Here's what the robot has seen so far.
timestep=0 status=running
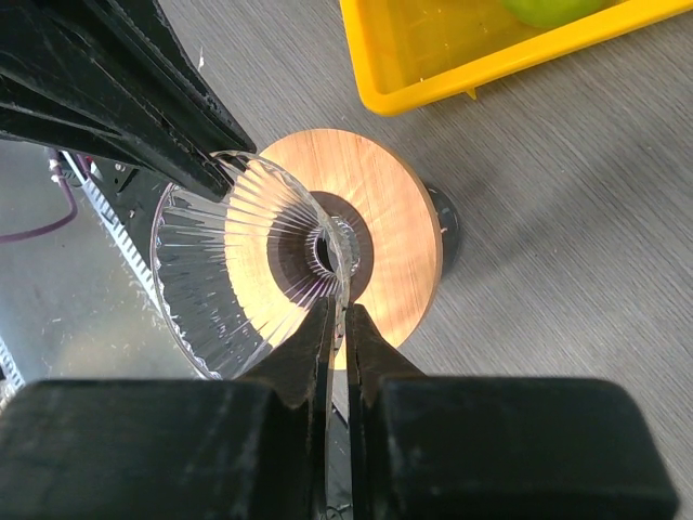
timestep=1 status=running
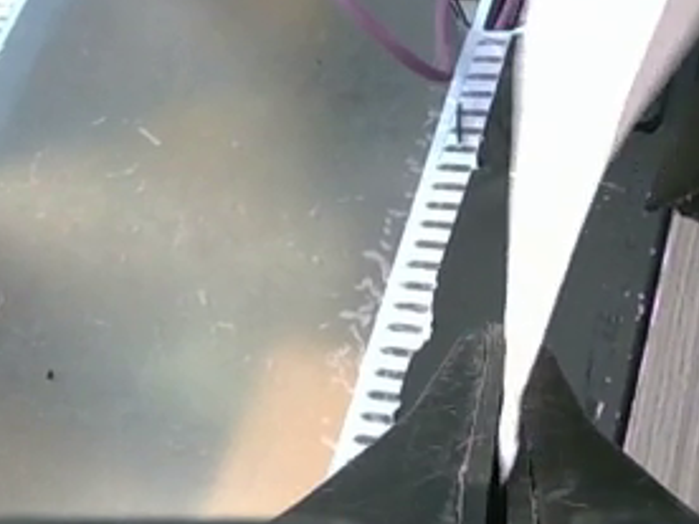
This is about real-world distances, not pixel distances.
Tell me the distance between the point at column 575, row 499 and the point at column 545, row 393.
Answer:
0.032 metres.
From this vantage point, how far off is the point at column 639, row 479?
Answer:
0.089 metres.
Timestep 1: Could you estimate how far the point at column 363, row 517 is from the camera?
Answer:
0.082 metres.
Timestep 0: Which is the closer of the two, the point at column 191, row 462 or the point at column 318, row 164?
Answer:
The point at column 191, row 462.
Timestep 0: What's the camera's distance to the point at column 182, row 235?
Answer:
0.185 metres.
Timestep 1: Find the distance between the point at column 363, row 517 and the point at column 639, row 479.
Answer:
0.027 metres.
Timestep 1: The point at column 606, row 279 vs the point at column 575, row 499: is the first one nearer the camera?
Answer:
No.
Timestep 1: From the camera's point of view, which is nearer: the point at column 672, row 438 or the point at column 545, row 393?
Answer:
The point at column 545, row 393.
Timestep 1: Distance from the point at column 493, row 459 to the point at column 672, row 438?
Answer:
0.325 metres.
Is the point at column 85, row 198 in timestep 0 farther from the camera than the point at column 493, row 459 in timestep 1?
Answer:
Yes.
